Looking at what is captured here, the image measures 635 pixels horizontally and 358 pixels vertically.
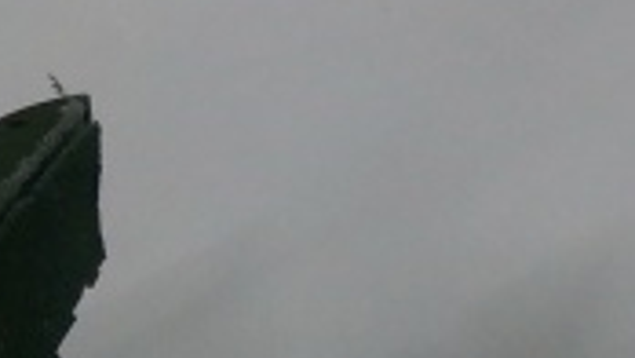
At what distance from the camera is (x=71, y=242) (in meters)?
0.090

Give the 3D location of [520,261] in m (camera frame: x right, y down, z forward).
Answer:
(0.042, 0.017, 0.167)

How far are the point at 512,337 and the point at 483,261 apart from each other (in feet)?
0.060

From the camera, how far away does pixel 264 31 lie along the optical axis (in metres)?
0.229

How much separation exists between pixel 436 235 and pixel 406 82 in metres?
0.051

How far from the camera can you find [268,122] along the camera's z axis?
202 millimetres

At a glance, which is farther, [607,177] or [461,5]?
[461,5]

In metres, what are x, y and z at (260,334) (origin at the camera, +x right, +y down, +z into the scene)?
(-0.011, 0.030, 0.161)

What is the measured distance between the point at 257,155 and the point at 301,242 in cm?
2.9

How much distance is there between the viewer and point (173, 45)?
228mm

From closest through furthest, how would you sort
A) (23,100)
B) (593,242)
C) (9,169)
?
(9,169), (593,242), (23,100)

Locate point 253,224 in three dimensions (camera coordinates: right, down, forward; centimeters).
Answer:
(-1.4, 1.0, 17.9)

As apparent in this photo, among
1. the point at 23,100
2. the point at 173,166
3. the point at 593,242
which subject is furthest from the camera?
the point at 23,100

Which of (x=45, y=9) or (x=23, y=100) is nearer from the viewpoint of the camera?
(x=23, y=100)

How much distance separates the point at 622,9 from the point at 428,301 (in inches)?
4.44

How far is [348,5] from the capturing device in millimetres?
233

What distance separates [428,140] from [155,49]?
8.7 centimetres

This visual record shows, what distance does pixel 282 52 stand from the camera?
221mm

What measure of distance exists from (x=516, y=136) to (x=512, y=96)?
1.4cm

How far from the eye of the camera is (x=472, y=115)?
19.7 cm

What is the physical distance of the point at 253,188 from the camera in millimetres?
187

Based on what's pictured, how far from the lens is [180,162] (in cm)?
19.5

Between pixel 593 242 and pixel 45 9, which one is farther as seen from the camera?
pixel 45 9
